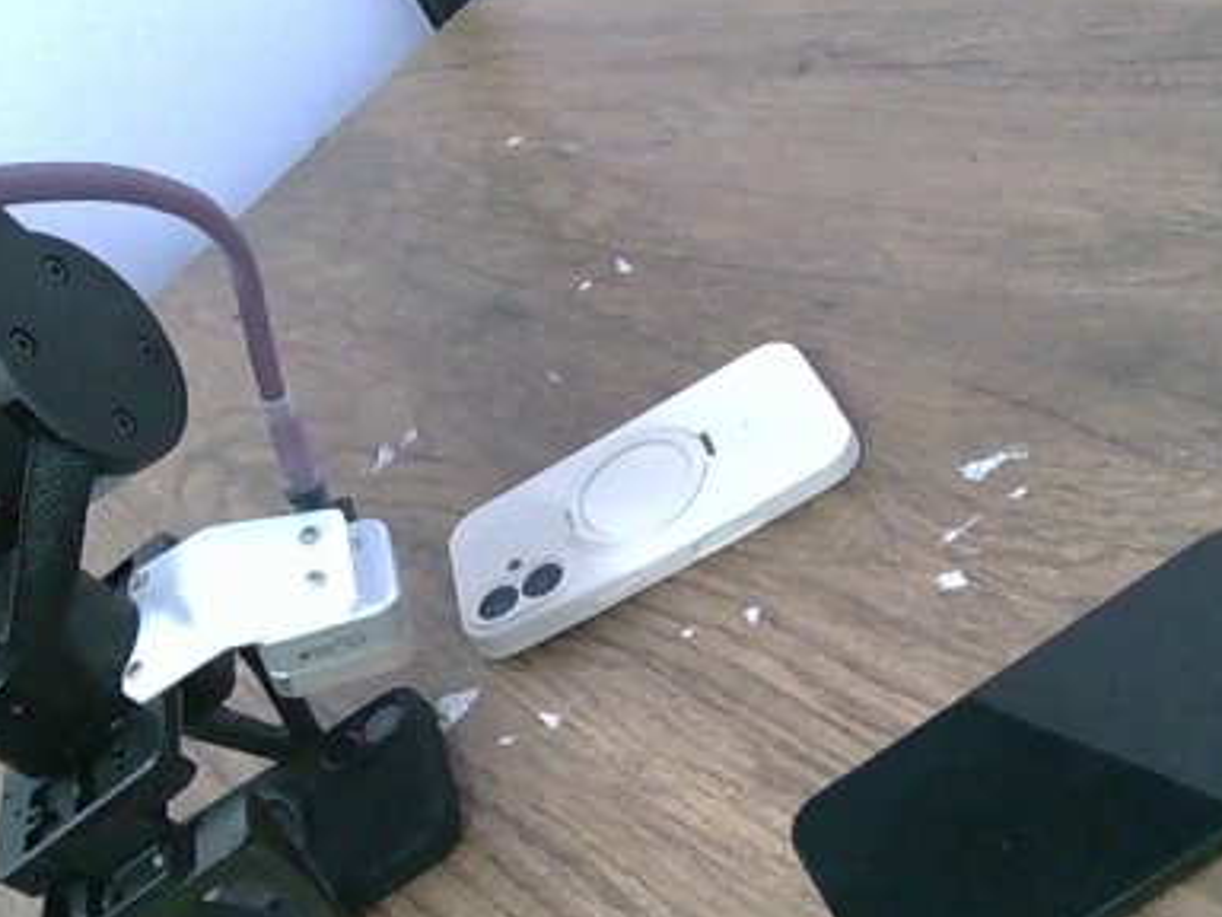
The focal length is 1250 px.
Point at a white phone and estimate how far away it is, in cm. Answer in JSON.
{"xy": [755, 440], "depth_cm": 43.2}
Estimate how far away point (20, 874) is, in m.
0.326
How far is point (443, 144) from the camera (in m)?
0.756
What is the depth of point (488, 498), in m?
0.507
